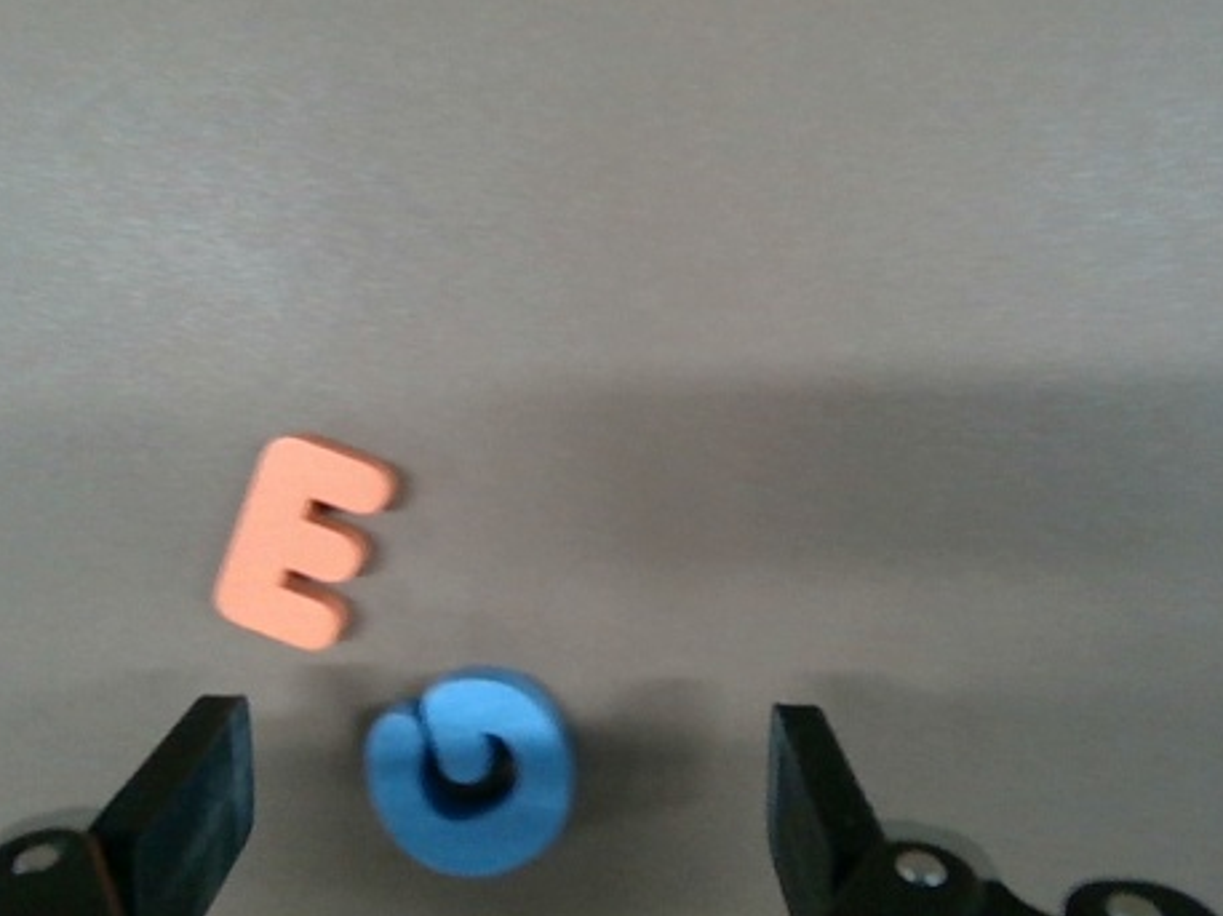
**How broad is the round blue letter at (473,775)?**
0.033 metres

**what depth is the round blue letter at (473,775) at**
0.164 metres

